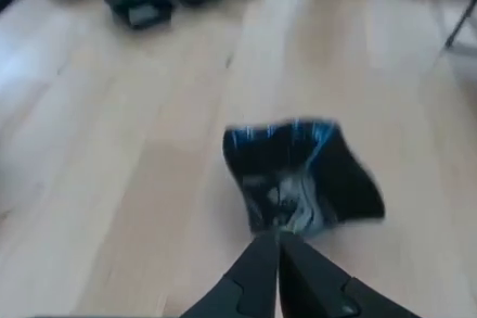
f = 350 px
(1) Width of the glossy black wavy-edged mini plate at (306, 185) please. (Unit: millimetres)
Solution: 80 millimetres
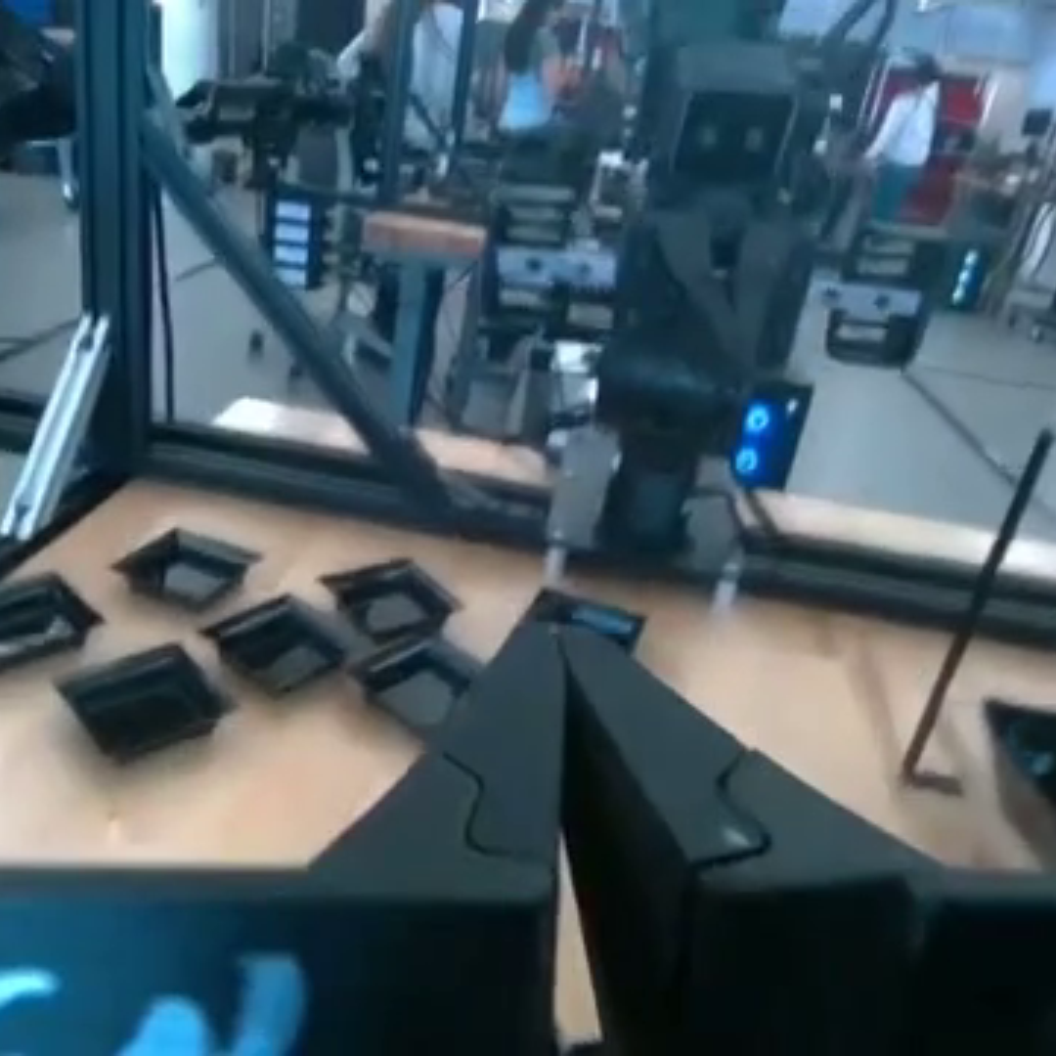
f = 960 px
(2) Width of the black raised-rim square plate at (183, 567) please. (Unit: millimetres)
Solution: 62 millimetres
